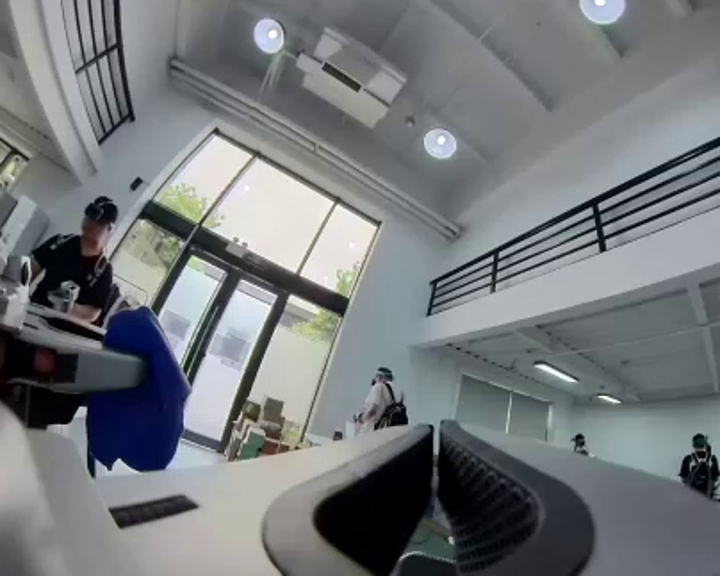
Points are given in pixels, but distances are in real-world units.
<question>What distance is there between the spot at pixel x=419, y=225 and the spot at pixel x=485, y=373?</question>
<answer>about 3.45 meters</answer>
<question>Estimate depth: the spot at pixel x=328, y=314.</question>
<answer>about 4.65 meters</answer>
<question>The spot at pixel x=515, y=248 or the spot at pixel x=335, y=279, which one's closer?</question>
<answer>the spot at pixel x=515, y=248</answer>
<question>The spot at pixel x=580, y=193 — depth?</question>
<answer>about 2.55 meters</answer>
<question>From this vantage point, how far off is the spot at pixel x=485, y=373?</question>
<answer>about 5.04 meters</answer>
